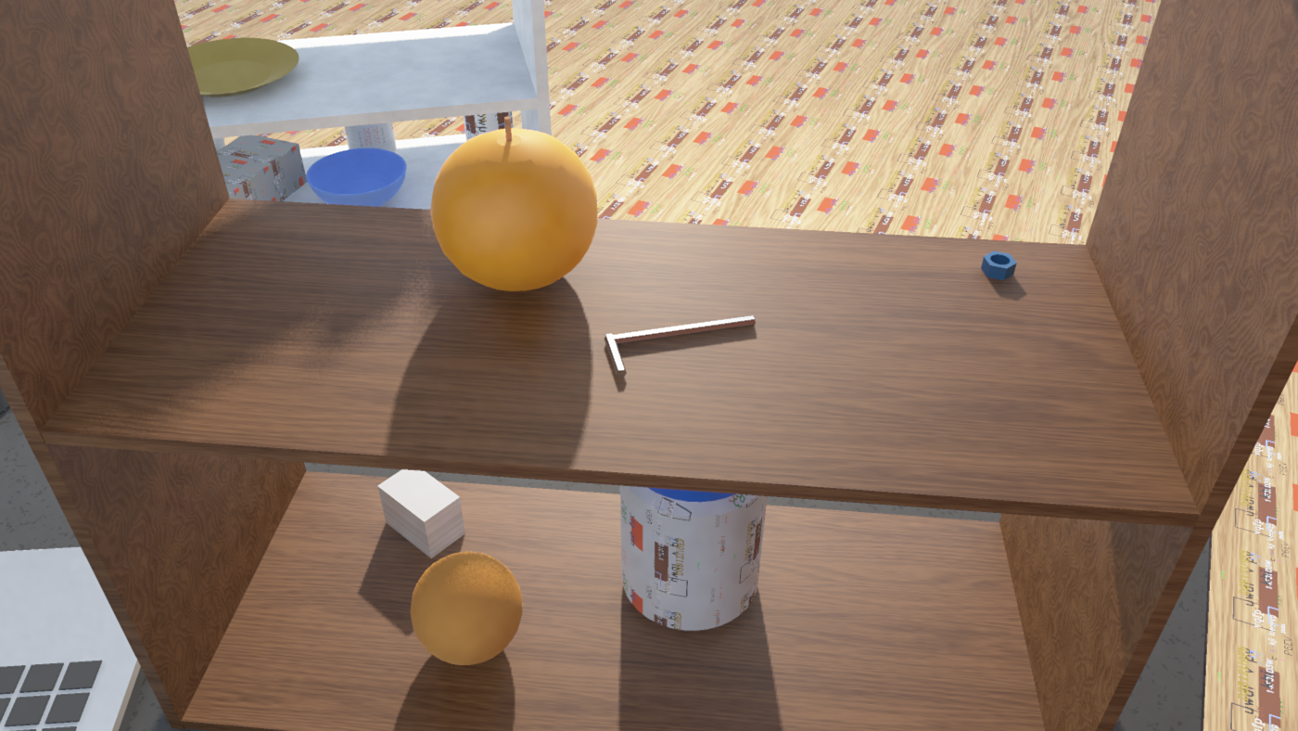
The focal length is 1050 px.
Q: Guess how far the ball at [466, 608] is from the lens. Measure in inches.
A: 20.1 inches
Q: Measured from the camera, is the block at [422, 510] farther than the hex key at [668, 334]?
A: Yep
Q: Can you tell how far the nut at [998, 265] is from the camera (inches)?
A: 18.7 inches
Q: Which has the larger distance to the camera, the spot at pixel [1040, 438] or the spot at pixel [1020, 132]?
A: The spot at pixel [1020, 132]
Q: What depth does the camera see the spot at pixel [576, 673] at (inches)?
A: 21.3 inches
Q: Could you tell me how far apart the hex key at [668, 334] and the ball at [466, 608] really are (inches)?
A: 7.0 inches
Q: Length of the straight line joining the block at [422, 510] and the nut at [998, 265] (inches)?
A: 13.1 inches
